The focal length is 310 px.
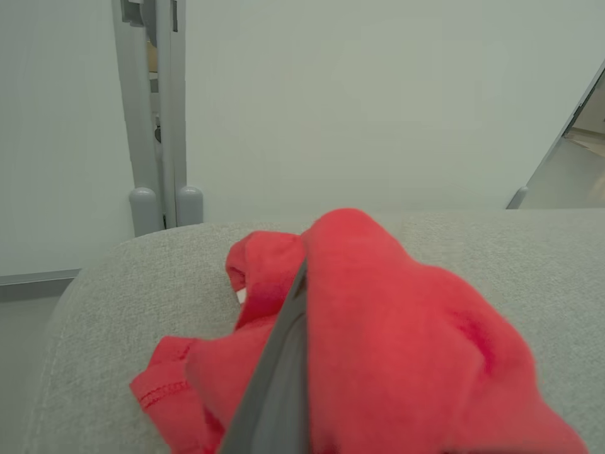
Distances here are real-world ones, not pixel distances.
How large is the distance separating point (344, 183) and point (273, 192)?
5.67 inches

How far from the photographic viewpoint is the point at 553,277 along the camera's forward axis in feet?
0.831

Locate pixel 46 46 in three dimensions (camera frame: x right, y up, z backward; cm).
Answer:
(-28.7, 20.3, -34.7)

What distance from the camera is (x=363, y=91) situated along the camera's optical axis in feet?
1.648

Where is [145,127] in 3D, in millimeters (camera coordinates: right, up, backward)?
(-216, 138, -435)

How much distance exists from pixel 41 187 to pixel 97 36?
220 millimetres

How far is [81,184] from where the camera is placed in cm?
45.1

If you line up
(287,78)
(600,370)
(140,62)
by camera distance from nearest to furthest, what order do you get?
(600,370) < (140,62) < (287,78)

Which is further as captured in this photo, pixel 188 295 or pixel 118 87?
pixel 118 87

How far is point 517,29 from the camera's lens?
51.6cm

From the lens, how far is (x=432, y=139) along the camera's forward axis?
610mm

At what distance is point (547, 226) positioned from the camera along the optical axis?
1.106 feet

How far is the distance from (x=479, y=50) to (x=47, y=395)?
69.5 cm

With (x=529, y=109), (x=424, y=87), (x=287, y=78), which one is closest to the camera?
(x=287, y=78)

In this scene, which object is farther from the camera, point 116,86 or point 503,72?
point 503,72

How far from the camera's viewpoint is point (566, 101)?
67.2cm

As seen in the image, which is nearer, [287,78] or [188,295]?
[188,295]

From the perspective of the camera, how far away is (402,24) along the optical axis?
0.454 metres

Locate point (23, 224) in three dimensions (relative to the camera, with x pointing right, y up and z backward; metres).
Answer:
(-0.402, 0.004, -0.456)

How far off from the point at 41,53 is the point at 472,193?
0.848 m

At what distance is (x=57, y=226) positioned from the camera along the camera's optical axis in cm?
47.5

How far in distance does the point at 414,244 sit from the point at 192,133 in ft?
1.169

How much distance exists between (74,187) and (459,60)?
0.649m
